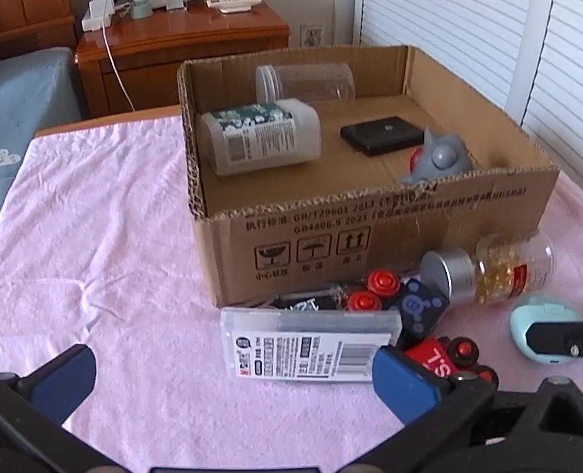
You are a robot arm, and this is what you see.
<question>When you look at this photo, can you tell me which of the two, pixel column 469, row 42 or pixel column 329, row 462, is positioned farther away from the camera that took it?</question>
<answer>pixel column 469, row 42</answer>
<question>When you look at this photo, can you tell me which of the two, pixel column 216, row 218 or pixel column 475, row 96, is positioned farther away from the camera that took it?</question>
<answer>pixel column 475, row 96</answer>
<question>When you look at this photo, can you tell me which of the two, pixel column 217, row 94 or pixel column 226, row 16, is positioned farther away from the camera that took it?</question>
<answer>pixel column 226, row 16</answer>
<question>Please determine how far apart pixel column 475, row 96 and pixel column 226, row 16 are. [inches]</question>
<answer>30.4</answer>
<question>For this image, determine the depth of pixel column 263, row 458. [inches]</question>
<answer>8.0</answer>
<question>Distance, pixel column 469, row 42 to pixel column 329, row 462? [inches]</question>
<answer>34.2</answer>
<question>In the actual world, pixel column 217, row 94 is how far from pixel column 216, row 218? [inches]</question>
<answer>9.6</answer>
